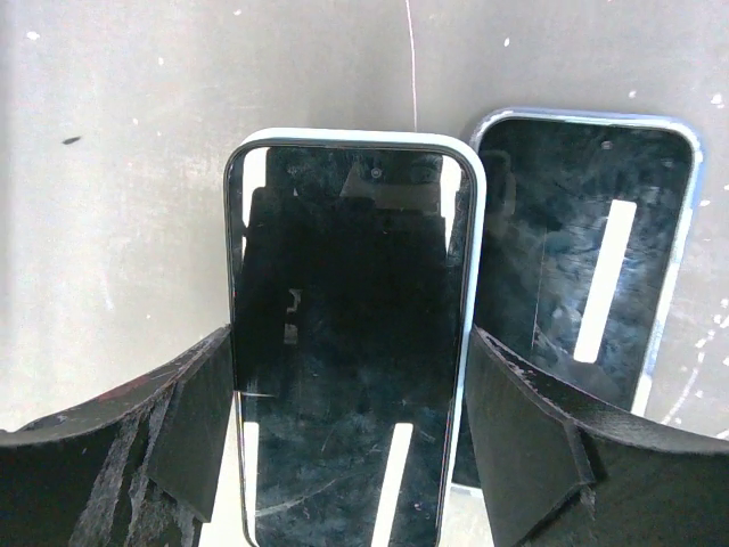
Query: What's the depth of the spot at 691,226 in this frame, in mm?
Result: around 157 millimeters
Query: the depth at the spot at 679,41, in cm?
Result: around 14.8 centimeters
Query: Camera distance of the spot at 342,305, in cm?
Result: around 13.4 centimeters
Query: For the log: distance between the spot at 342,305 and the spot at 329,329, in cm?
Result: around 0.9 centimeters
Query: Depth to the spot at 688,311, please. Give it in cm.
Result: around 16.3 centimeters
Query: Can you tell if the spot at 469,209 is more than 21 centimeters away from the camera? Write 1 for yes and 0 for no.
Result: 0
